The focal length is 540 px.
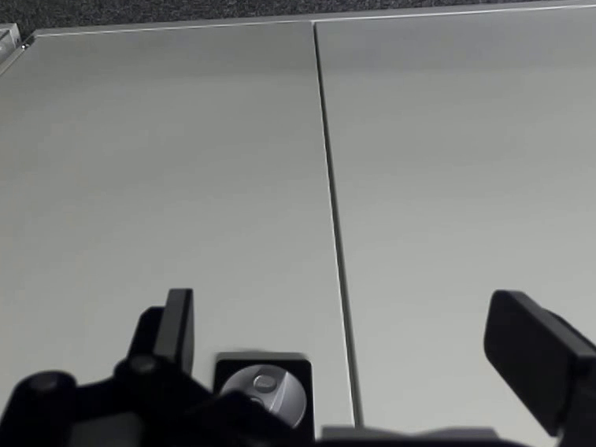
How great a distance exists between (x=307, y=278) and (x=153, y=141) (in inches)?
14.53

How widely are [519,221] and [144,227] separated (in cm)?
43.2

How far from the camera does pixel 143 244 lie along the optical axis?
61.6 centimetres

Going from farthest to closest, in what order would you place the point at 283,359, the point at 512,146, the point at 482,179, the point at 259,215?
the point at 512,146 > the point at 482,179 > the point at 259,215 > the point at 283,359

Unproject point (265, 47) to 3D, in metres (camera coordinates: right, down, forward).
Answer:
(-0.066, -0.344, 1.067)

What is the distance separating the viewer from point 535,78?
3.046 ft

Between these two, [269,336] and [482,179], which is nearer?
[269,336]

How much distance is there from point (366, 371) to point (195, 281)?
20.2 centimetres

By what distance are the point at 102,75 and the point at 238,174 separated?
1.469 feet

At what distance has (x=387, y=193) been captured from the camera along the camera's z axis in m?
0.684

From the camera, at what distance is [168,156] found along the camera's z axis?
0.765m

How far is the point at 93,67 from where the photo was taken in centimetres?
102.7

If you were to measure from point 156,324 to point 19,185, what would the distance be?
685 millimetres

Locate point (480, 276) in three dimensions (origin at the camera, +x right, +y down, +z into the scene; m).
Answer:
(0.183, 0.055, 0.573)

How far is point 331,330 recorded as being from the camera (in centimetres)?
51.7

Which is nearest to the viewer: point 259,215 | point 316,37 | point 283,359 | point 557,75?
point 283,359

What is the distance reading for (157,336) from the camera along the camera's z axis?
4.96 inches

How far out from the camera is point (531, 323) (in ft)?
0.468

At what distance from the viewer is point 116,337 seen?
1.670 feet

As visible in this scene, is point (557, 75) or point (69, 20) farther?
point (69, 20)

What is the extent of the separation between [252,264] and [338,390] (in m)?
0.180

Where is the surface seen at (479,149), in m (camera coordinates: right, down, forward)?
(0.240, -0.099, 0.762)

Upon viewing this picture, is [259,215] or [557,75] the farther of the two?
[557,75]
